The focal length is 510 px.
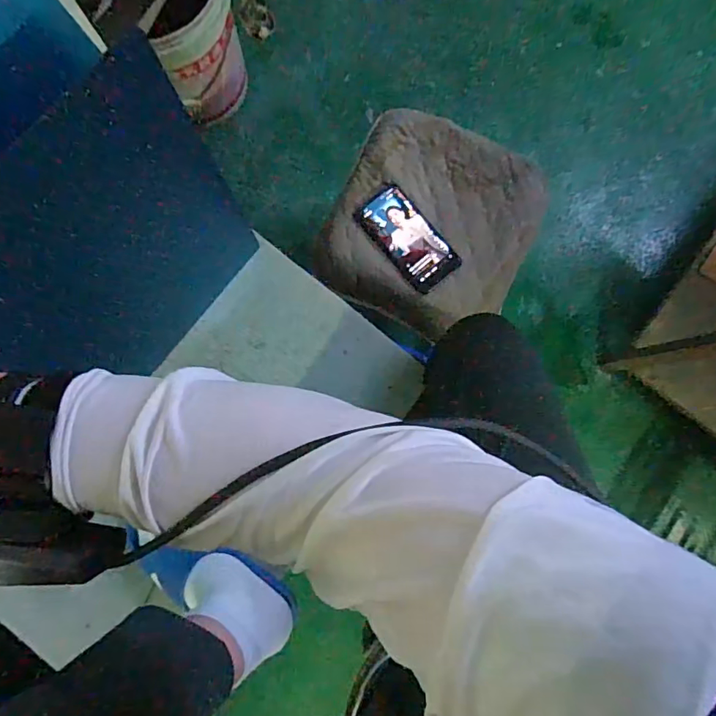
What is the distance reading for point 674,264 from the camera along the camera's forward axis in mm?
1277

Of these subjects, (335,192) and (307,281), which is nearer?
(307,281)

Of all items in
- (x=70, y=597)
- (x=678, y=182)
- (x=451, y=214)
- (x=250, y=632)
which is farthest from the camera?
(x=678, y=182)

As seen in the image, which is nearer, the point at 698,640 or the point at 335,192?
the point at 698,640

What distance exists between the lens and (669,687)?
12.3 cm

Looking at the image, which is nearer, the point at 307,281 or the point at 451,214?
the point at 307,281

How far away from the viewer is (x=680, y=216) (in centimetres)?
126.7

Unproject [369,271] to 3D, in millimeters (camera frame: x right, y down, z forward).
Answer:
(17, -130, 766)

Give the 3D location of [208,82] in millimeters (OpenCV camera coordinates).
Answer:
(-319, -587, 1080)

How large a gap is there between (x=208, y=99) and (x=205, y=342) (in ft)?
2.31

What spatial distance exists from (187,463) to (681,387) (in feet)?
3.71

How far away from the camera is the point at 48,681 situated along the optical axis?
1.346 feet

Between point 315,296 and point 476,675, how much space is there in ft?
1.91

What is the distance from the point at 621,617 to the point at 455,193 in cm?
74.1

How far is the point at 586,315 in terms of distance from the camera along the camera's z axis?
1.33m

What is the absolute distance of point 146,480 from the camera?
229mm

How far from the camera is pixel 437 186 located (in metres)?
0.79

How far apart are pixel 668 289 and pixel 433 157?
0.84 m

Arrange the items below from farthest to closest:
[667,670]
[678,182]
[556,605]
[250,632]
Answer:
[678,182], [250,632], [556,605], [667,670]

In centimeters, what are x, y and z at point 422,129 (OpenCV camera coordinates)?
(10.2, -35.8, 79.5)

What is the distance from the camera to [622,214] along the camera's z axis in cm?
130.3

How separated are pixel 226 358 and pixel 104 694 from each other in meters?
0.38

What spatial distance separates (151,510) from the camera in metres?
0.23
